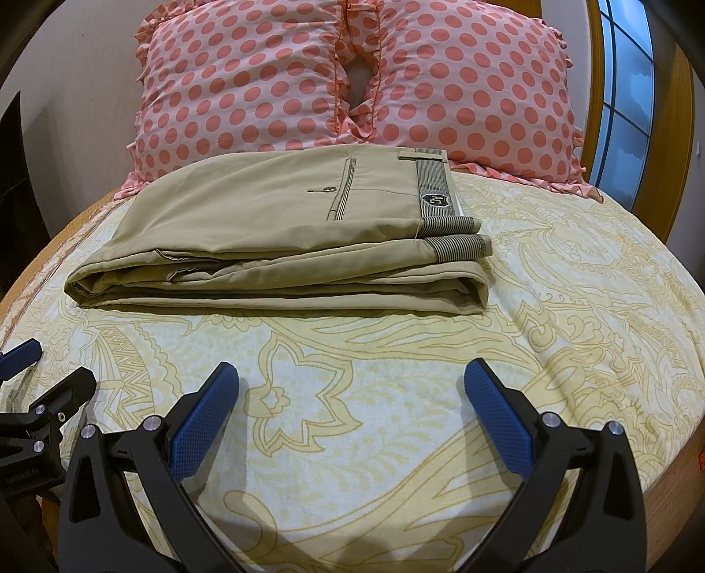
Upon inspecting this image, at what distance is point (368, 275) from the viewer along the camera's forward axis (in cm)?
14.2

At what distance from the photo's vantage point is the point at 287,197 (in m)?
0.21

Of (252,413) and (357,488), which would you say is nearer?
(357,488)

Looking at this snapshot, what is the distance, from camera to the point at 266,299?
0.470 ft

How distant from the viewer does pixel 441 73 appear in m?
0.29

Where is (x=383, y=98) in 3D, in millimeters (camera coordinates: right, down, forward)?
(52, -308, 363)

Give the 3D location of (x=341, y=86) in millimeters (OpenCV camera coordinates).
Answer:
(-17, -350, 379)

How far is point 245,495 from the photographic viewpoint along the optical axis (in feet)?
0.23

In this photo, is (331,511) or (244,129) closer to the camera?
(331,511)

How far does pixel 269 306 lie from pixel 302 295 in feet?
0.06

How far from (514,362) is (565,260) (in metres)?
0.14

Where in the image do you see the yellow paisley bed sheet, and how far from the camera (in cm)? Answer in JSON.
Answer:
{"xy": [397, 375], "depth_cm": 11.3}

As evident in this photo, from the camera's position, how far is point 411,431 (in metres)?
0.09

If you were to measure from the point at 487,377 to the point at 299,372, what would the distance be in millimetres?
78

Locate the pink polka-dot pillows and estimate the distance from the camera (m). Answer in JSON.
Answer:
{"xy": [294, 81], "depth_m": 0.332}

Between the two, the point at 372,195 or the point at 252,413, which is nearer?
the point at 252,413

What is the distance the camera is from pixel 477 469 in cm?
7.7

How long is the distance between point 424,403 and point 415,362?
21 millimetres

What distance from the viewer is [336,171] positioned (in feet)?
0.81
